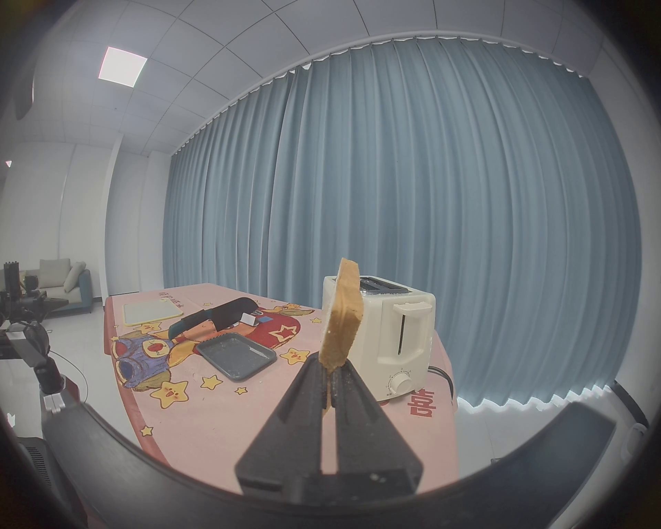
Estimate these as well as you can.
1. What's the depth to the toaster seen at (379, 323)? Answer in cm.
20.6
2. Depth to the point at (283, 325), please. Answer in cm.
48.2
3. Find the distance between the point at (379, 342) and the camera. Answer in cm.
20.6
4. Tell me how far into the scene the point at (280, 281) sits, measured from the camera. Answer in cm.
135.2
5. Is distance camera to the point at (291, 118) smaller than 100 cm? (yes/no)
No
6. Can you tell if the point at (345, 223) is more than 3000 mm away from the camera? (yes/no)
No
